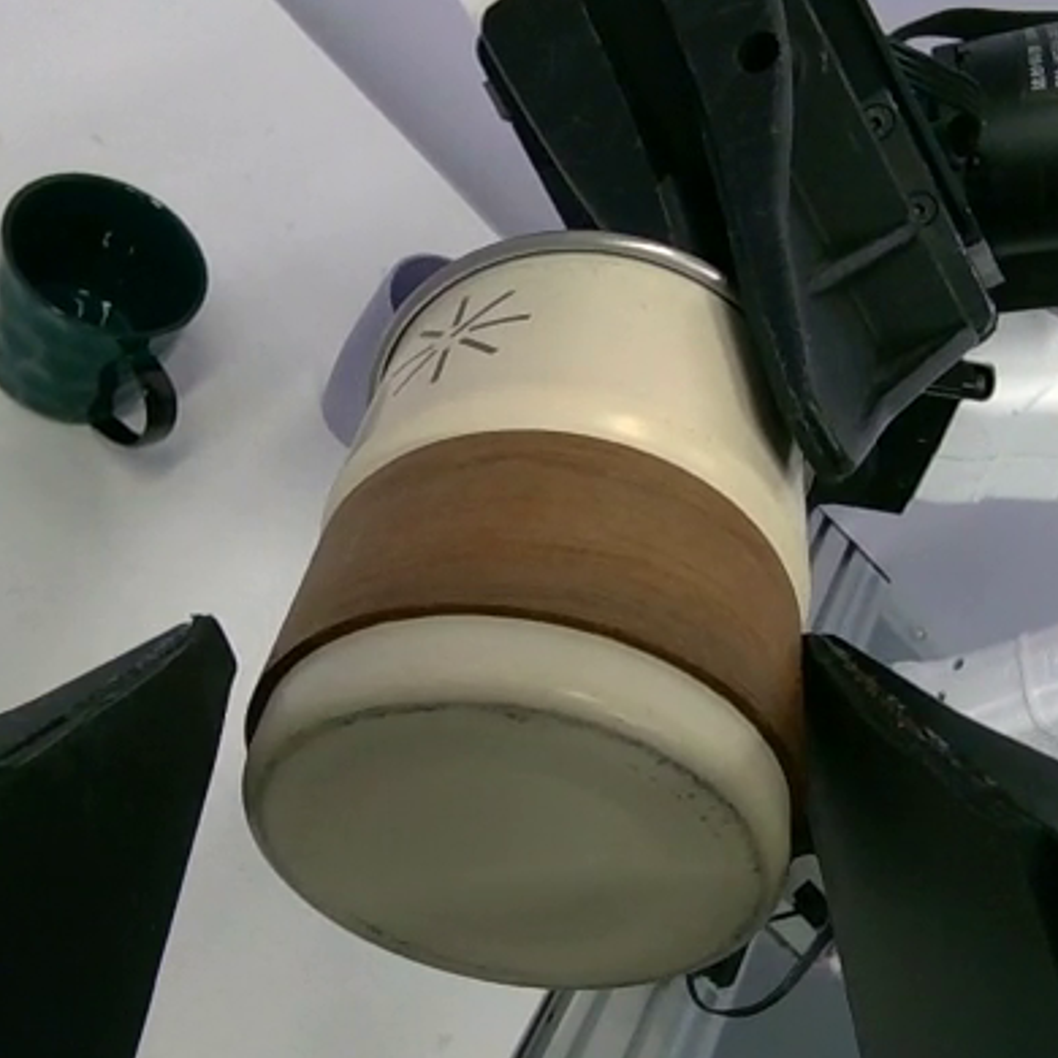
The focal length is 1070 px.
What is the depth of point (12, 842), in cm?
9.2
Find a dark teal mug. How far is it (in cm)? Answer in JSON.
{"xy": [96, 286], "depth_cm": 52.7}
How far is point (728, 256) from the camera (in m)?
0.167
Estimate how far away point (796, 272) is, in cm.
16.0
